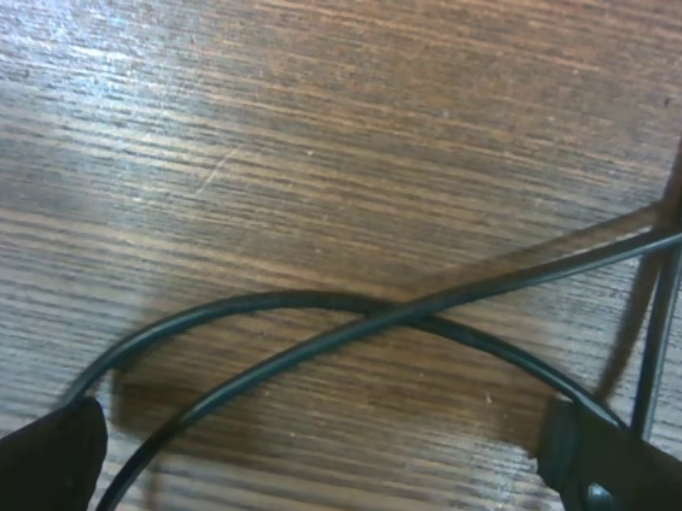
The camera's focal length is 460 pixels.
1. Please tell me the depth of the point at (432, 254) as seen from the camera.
0.092 meters
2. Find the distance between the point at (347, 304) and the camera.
0.094 meters
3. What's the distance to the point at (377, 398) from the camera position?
0.098 meters
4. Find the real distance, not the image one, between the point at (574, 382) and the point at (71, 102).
0.116 meters
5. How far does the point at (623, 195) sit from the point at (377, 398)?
0.063 meters
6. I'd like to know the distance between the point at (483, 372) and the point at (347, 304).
0.032 meters
